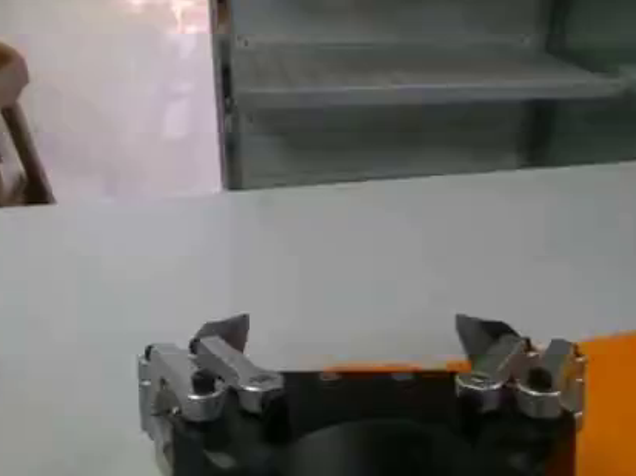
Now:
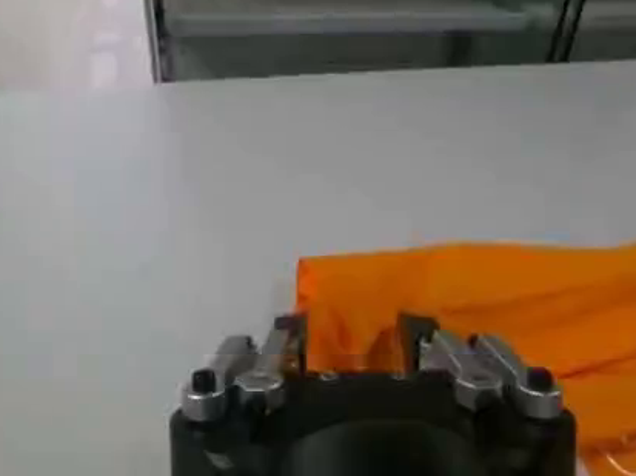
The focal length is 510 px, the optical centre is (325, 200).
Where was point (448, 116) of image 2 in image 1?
[577, 245]
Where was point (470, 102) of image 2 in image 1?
[599, 221]
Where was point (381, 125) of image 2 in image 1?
[492, 261]
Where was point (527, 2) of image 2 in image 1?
[624, 64]
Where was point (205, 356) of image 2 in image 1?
out of view
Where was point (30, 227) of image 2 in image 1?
[40, 446]
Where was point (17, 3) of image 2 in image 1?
[94, 71]
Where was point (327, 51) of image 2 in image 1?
[399, 116]
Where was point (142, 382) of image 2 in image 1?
out of view
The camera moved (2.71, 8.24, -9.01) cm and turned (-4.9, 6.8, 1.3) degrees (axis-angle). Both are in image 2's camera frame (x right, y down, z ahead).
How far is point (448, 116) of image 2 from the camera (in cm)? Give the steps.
Match in image 1: (577, 245)
Lens distortion: small
Without the rotation = (577, 245) rotated by (4.9, -6.8, -1.3) degrees = (505, 195)
Disparity in y = 195 - 116 = 79 px
Pixels from centre = 195 - 200 = -5 px
Depth = (focal length * move down - pixels from centre * move ahead) / disparity = (510 * 8.24 - (-5) * (-9.01)) / 79 = (4202.4 - 45.05) / 79 = 4157.35 / 79 = 52.6 cm
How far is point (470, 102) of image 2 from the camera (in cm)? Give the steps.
Match in image 1: (599, 221)
Lens distortion: small
Without the rotation = (599, 221) rotated by (4.9, -6.8, -1.3) degrees = (525, 172)
Disparity in y = 172 - 102 = 70 px
Pixels from centre = 172 - 200 = -28 px
Depth = (focal length * move down - pixels from centre * move ahead) / disparity = (510 * 8.24 - (-28) * (-9.01)) / 70 = (4202.4 - 252.28) / 70 = 3950.12 / 70 = 56.4 cm
